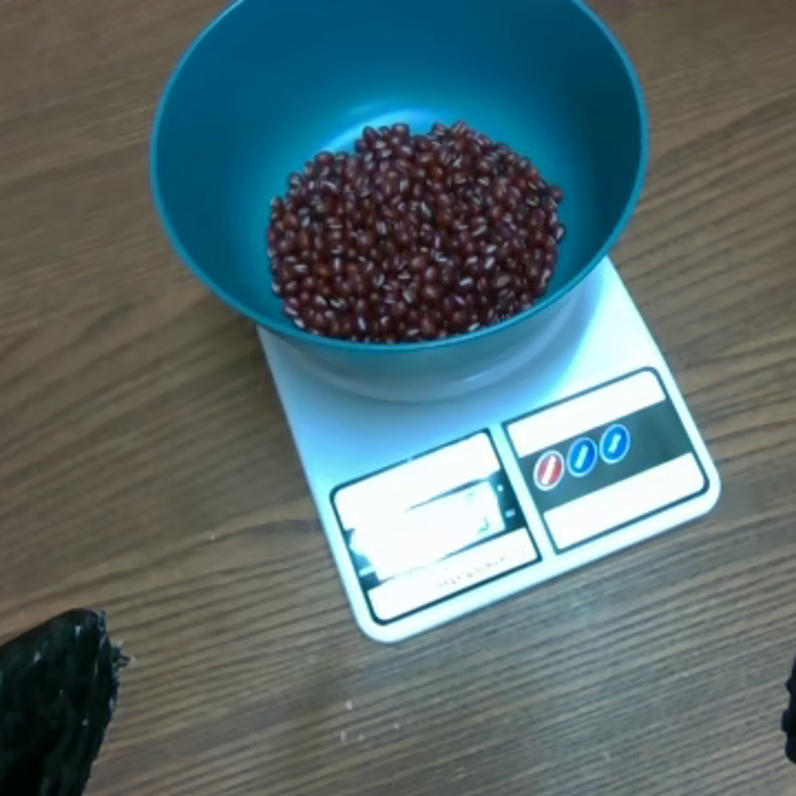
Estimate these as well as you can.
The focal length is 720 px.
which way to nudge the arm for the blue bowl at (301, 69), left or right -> Left
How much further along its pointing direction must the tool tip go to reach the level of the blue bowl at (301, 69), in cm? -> Roughly 24.9 cm
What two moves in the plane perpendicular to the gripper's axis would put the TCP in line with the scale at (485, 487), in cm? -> 0.8 cm to the right, 8.2 cm down
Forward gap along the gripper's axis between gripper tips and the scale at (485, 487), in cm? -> Roughly 16.7 cm
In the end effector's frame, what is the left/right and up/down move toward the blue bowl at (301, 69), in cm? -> 6.6 cm to the left, 6.5 cm up
